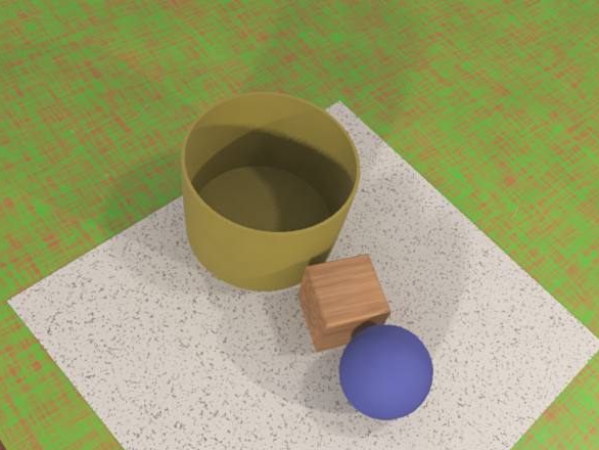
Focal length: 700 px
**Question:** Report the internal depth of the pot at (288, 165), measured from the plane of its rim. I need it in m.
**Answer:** 0.087

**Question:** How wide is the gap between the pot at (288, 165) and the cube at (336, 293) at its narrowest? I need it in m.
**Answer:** 0.007

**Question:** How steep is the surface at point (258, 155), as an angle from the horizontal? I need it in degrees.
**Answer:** 87

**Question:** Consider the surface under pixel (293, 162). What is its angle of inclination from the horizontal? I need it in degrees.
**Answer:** 87

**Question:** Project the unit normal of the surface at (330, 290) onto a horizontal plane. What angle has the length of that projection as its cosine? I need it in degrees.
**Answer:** 90

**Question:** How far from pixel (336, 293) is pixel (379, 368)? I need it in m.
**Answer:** 0.068

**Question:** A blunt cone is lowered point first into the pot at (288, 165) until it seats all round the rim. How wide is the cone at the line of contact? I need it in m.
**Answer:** 0.125

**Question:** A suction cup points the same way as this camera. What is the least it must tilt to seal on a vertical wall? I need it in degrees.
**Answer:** 57

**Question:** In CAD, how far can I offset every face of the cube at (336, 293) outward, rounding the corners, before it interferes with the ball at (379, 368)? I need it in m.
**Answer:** 0.004

